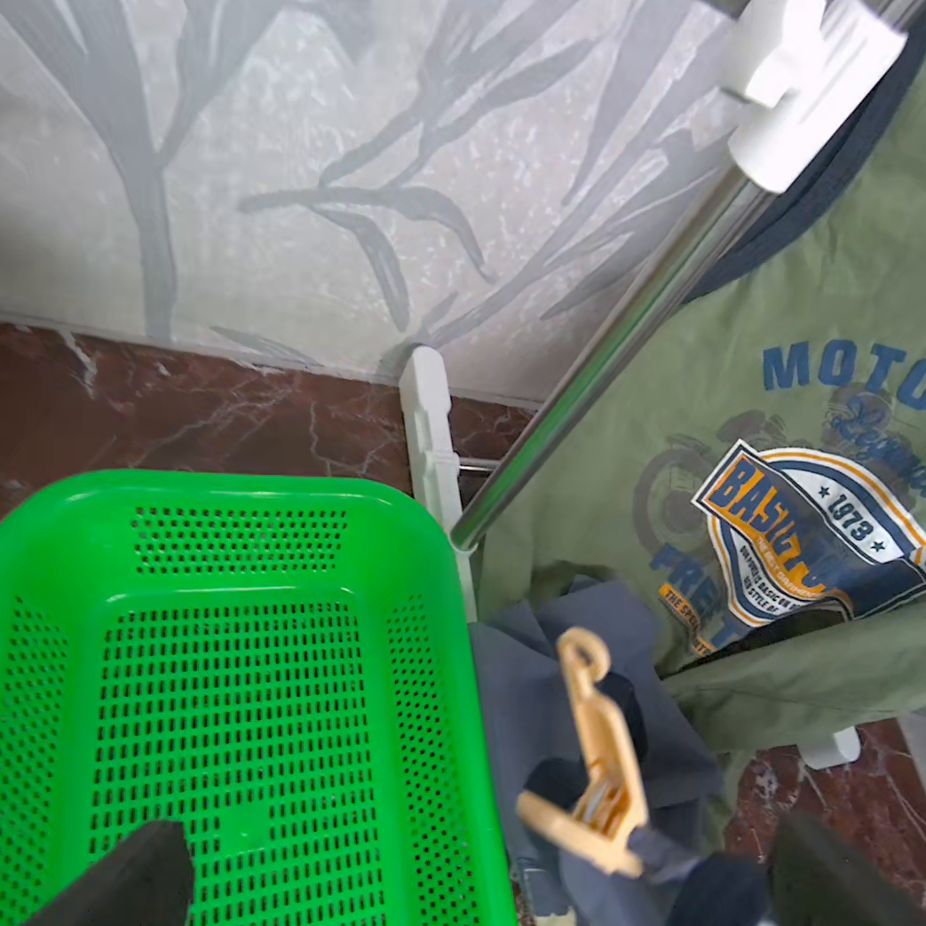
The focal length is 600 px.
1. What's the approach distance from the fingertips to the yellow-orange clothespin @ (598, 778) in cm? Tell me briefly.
I'd say 5.3 cm.
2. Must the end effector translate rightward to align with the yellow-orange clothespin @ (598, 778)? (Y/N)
Y
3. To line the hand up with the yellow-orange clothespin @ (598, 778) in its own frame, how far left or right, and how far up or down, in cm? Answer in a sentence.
It's 3.3 cm right and 4.6 cm down in the gripper's frame.
